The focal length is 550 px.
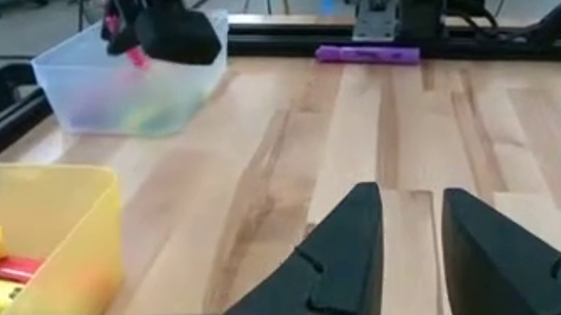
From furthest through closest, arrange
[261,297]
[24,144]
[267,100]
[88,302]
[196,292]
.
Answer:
[267,100], [24,144], [196,292], [88,302], [261,297]

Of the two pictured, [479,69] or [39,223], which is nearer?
[39,223]

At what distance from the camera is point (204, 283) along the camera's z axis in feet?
1.107

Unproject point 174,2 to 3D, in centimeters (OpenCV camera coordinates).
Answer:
(-8.4, -12.5, 44.9)

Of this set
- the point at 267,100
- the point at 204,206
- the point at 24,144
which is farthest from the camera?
the point at 267,100

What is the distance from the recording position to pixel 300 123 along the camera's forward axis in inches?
19.90

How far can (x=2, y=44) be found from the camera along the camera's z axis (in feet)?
10.974

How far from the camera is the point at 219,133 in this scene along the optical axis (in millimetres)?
501

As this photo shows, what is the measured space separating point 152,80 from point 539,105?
1.180 ft

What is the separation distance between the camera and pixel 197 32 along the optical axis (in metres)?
0.449

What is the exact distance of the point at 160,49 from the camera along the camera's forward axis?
0.431m

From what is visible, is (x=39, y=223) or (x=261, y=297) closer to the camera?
(x=261, y=297)

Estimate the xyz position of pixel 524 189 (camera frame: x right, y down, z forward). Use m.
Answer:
(0.181, 0.024, 0.385)

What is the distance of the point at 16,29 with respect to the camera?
3.557 m

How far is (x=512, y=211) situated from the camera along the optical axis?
14.35 inches

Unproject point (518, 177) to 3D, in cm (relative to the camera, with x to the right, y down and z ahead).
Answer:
(18.2, 1.6, 39.8)

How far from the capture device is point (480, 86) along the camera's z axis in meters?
0.548

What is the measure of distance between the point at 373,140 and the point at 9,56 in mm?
3130

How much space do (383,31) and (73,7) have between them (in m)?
3.735

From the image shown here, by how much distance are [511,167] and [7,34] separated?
3.649 m

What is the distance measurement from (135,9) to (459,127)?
290 millimetres

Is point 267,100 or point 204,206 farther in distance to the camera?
point 267,100

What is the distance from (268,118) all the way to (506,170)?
0.221 metres
